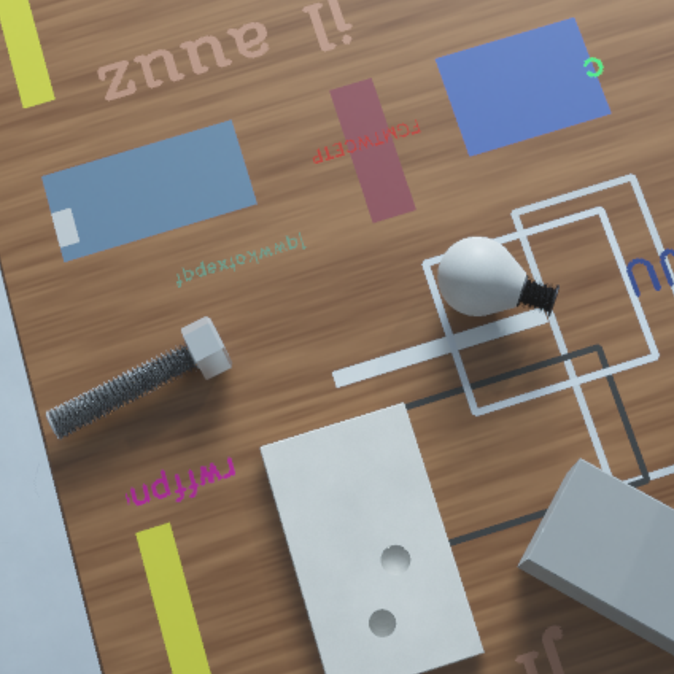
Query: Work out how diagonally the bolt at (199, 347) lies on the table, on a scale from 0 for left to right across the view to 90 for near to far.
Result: 27 deg.
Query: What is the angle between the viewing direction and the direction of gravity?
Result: 13 deg.
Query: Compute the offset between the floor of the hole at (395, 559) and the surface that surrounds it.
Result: 0.004 meters.
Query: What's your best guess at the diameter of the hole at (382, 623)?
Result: 0.013 meters.
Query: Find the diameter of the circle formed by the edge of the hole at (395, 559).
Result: 0.014 meters.
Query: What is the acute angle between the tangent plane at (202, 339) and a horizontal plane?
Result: 1 deg.
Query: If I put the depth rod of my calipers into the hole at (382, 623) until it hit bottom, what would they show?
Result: 0.007 meters.
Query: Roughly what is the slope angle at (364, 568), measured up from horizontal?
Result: 0 deg.
